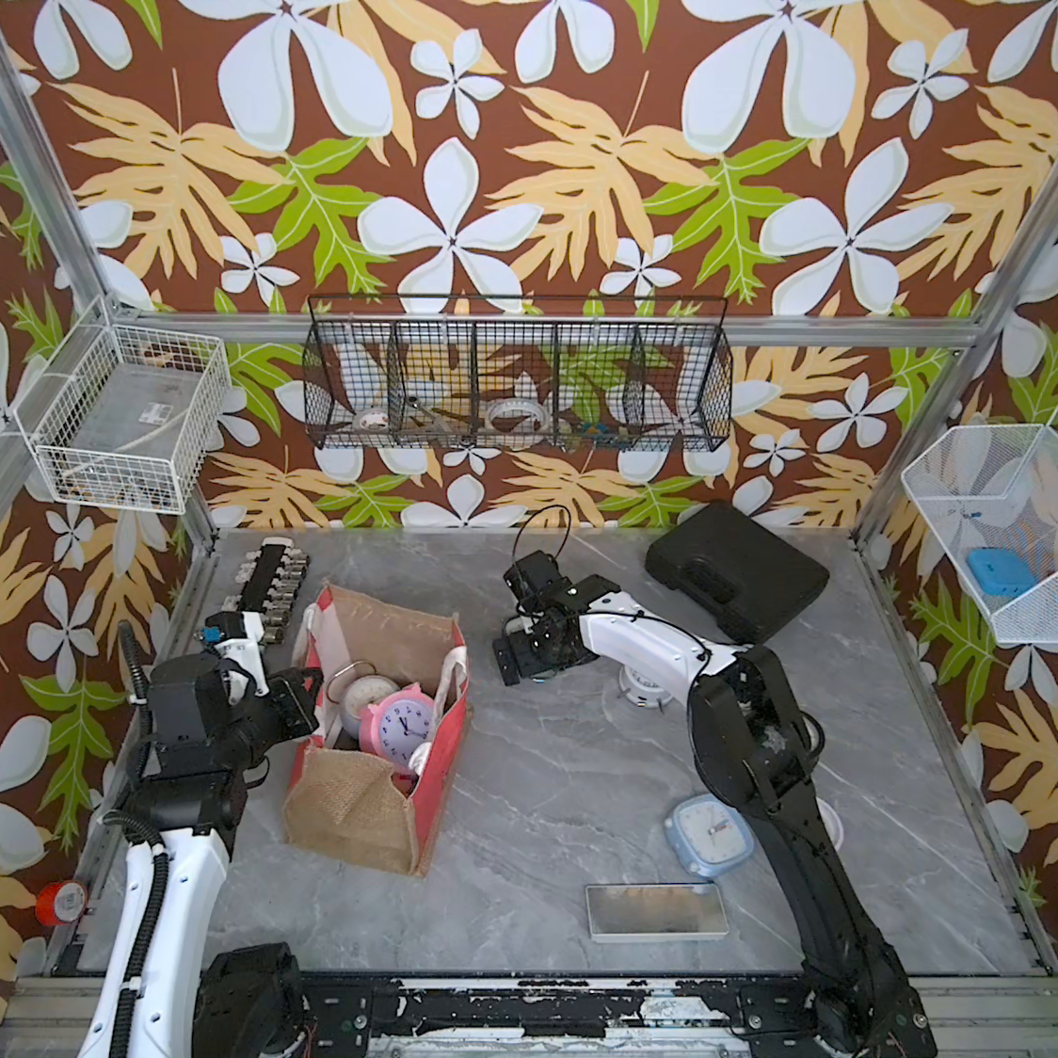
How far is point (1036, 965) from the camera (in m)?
0.818
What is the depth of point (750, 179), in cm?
81.2
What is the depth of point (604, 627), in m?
0.733
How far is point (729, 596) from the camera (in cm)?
107.7
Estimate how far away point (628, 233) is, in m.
0.862
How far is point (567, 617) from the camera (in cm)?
77.2
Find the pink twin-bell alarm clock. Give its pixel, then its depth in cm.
(390, 728), 84.6 cm
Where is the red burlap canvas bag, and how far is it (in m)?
(342, 800), 0.760 m
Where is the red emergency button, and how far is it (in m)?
(52, 905), 0.820 m
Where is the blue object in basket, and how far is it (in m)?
(1000, 571), 0.818 m
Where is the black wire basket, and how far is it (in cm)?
(396, 374), 98.0 cm
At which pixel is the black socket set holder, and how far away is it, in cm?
(267, 584), 113.5 cm
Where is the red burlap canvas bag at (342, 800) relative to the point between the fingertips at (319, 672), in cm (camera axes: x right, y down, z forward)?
3.4, 13.8, -3.4
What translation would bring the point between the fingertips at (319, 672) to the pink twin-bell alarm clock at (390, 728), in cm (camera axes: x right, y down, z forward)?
7.3, 7.4, 5.3
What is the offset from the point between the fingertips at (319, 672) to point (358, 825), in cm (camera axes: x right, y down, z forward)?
5.6, 15.7, -5.8
